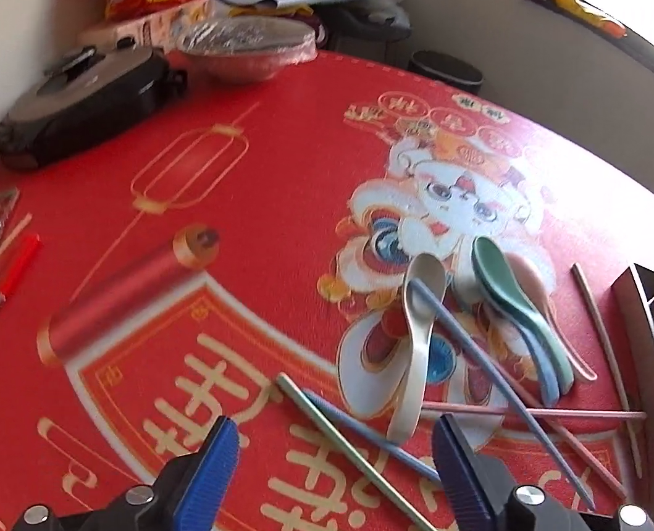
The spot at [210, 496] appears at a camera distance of eight centimetres.
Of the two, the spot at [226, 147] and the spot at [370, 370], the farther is the spot at [226, 147].
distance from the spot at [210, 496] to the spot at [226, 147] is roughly thirty-seven centimetres
